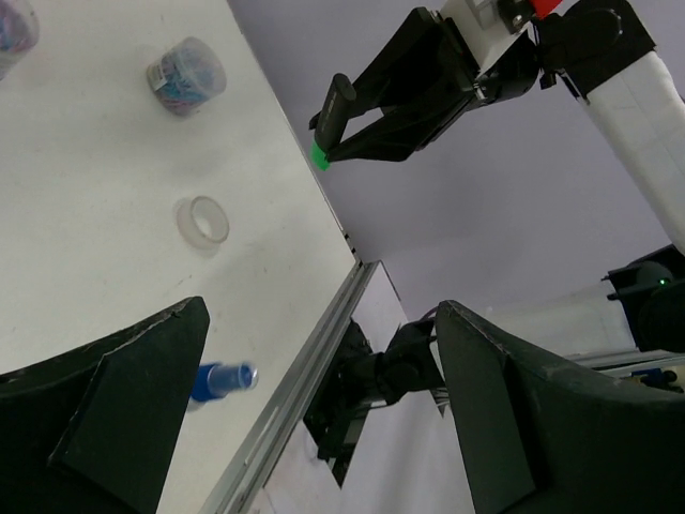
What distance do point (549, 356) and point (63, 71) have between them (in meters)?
0.41

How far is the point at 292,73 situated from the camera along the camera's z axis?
67.9 centimetres

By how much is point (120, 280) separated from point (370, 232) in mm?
503

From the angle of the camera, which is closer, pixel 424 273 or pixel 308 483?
pixel 308 483

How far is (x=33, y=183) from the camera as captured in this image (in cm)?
29.6

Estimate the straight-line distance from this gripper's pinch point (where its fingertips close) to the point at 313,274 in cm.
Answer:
44.3

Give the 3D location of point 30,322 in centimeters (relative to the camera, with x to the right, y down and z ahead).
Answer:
(-19.7, 4.0, 27.0)

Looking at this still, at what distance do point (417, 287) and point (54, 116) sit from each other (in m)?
0.63

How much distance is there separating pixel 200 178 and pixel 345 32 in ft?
1.17

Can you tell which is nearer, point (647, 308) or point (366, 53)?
point (647, 308)

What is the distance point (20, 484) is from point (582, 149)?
714 millimetres

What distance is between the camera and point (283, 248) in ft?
1.79

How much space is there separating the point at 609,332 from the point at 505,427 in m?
0.39

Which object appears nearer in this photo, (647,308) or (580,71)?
(580,71)

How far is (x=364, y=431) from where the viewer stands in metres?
0.59

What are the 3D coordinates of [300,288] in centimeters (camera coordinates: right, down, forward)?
(-4.5, 3.6, 55.4)

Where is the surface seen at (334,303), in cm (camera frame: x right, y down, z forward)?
(0.0, 6.3, 62.5)

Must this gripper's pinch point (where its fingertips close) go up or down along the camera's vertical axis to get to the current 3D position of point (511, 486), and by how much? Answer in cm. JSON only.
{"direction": "down", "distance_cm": 2.9}

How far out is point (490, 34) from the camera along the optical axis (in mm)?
282

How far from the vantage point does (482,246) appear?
2.389 feet

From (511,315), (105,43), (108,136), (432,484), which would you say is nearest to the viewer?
(108,136)

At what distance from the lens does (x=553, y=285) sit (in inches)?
28.41

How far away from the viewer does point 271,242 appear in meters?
0.53

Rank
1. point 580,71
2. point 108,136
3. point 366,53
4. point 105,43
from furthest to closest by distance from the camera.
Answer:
point 366,53
point 105,43
point 108,136
point 580,71

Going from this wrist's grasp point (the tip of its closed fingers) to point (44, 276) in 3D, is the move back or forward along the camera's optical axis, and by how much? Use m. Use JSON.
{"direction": "forward", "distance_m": 0.136}

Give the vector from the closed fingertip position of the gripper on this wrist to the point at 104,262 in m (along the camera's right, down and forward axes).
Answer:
(-0.174, -0.015, 0.177)

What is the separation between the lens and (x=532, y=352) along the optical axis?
0.09 meters
